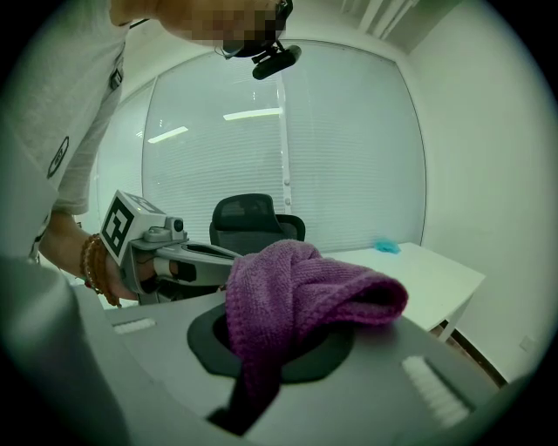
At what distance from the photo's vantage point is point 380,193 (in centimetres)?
74.8

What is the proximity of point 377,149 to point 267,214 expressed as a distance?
0.857 metres

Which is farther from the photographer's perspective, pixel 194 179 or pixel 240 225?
pixel 194 179

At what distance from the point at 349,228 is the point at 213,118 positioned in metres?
1.164

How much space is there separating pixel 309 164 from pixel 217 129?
2.056 feet

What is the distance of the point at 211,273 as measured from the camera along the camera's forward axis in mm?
134

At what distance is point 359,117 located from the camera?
0.668 meters

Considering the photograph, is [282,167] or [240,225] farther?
[282,167]

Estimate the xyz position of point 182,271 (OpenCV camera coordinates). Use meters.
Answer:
(-0.110, 0.062, 0.128)

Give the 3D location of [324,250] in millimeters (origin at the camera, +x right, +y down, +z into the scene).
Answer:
(317, 212, 822)

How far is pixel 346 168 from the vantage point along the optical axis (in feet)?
2.410

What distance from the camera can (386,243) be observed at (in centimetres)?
69.2

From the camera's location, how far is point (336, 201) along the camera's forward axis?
772 millimetres

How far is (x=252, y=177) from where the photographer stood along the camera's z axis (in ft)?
2.475

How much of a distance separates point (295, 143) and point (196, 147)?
641mm

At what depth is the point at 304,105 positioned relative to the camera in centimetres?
67.5
